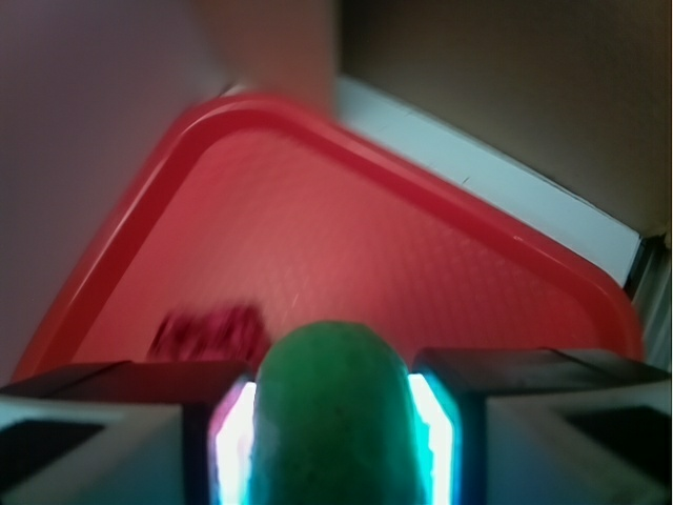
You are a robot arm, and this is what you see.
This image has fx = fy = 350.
- the depth at the point at (76, 331) in m?
= 0.207
- What depth does the camera see the red tray at (441, 262) at in m?
= 0.203
- camera to the point at (474, 121) distance pls
[m]
= 0.205
